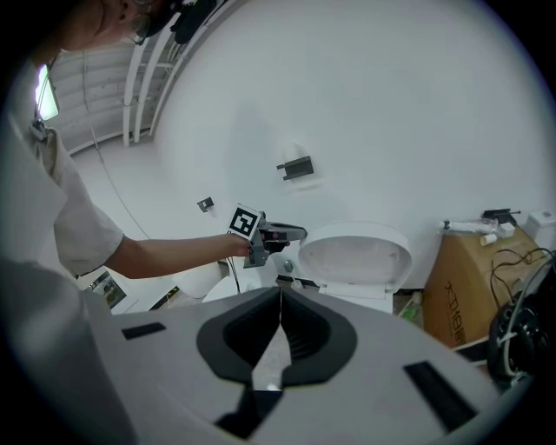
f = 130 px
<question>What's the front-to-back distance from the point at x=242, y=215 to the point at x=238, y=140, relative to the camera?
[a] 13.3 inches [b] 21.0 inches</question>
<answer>[b]</answer>
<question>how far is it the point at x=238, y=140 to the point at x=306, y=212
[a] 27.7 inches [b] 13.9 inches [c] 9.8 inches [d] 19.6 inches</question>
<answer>[a]</answer>
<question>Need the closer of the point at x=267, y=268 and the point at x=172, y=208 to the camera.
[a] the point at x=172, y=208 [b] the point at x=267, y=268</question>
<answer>[b]</answer>
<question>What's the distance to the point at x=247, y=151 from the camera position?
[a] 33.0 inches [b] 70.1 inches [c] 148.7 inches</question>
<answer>[a]</answer>
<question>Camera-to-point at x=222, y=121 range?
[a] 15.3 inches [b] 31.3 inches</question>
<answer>[b]</answer>
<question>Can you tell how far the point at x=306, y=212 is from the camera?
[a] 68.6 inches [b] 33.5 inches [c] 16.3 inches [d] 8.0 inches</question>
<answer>[b]</answer>
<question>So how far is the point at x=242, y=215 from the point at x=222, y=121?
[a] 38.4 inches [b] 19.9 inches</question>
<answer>[a]</answer>
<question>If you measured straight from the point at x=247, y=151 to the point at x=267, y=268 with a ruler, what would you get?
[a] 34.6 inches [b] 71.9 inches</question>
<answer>[a]</answer>
